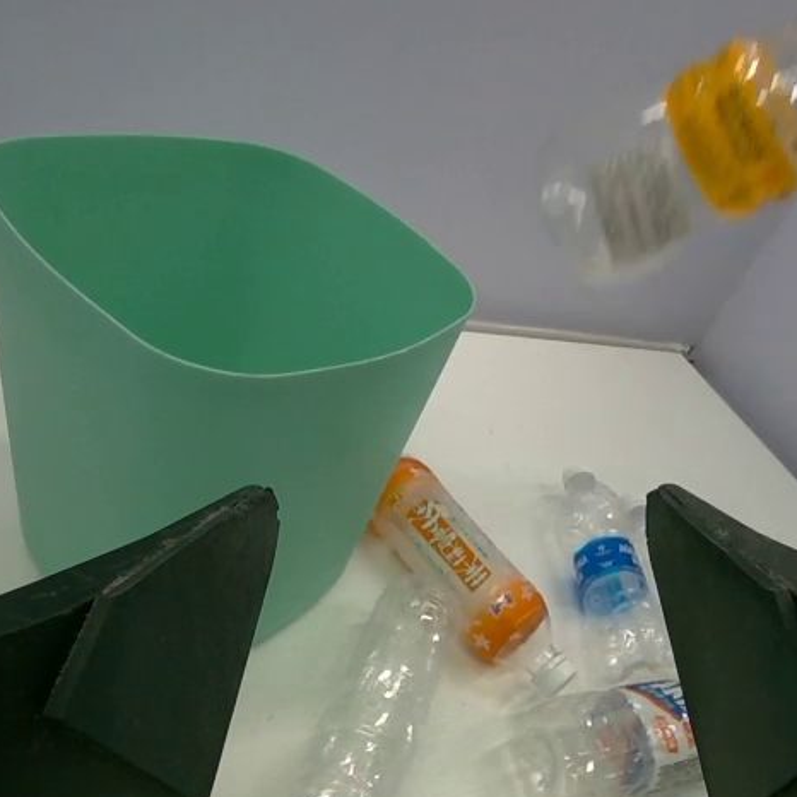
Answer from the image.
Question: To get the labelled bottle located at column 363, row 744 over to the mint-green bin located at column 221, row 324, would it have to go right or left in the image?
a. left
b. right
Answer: a

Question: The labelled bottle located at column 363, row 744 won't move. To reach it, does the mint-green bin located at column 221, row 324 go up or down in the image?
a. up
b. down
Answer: b

